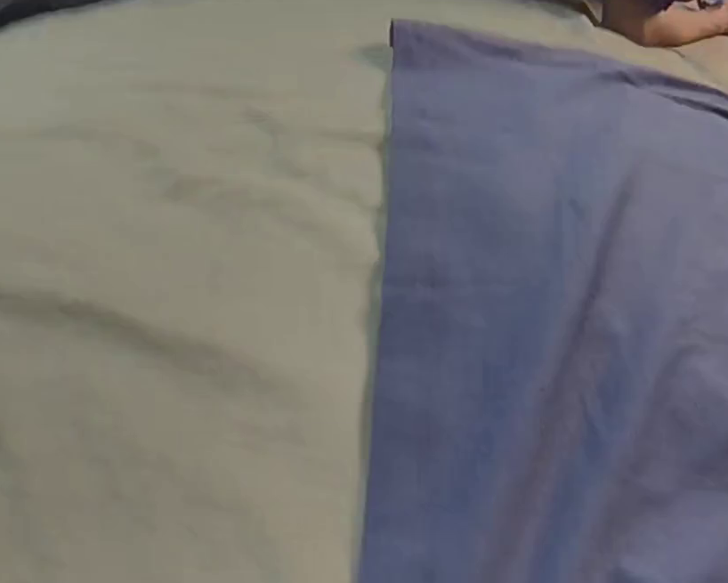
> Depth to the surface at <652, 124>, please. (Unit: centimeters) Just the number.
32.7
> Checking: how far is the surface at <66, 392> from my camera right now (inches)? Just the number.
7.0
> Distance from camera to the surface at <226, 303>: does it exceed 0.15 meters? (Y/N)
Y.
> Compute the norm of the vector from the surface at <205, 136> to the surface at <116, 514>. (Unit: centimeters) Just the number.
22.1
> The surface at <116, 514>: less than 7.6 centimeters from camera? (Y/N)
N.
